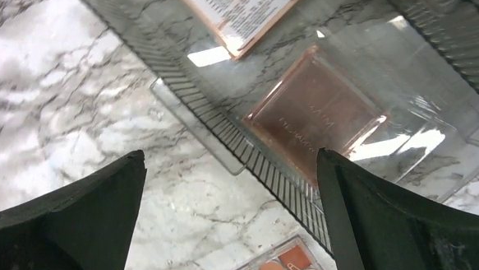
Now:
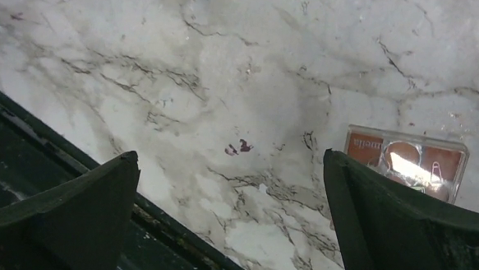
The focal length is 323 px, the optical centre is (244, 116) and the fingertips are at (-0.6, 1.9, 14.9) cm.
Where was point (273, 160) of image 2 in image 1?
out of view
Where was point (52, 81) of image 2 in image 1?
out of view
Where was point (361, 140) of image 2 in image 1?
out of view
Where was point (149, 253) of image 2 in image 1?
out of view
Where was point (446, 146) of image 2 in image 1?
[286, 246]
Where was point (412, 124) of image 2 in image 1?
[260, 245]
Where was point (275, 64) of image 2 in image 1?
out of view
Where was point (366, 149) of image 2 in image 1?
out of view
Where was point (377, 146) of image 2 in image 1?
out of view
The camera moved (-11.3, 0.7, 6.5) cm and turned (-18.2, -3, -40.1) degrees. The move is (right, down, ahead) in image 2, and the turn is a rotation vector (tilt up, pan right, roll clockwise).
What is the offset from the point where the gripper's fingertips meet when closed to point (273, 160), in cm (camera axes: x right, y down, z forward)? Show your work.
Match in image 1: out of view, so can't triangulate
Depth by eye ≈ 22.4 cm
Right of the camera = (x - centre x) · depth / focal length = (273 - 244) · 22.4 / 323 = 2.0 cm
Down from the camera = (y - centre y) · depth / focal length = (160 - 116) · 22.4 / 323 = 3.1 cm
From the fingertips = (right, down, depth) - fingertips = (2.0, 3.1, 22.4) - (-0.6, 1.9, 14.9) = (2.6, 1.2, 7.5) cm
Would closing now pinch that exact spot? no
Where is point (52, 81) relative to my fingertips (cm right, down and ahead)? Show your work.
Match in image 1: out of view, so can't triangulate
Depth by eye ≈ 27.3 cm
Right of the camera ≈ -16.5 cm
Down from the camera ≈ -3.0 cm
From the fingertips = (right, down, depth) - fingertips = (-16.5, -3.0, 27.3) - (-0.6, 1.9, 14.9) = (-15.9, -4.9, 12.4) cm
Would closing now pinch that exact spot? no
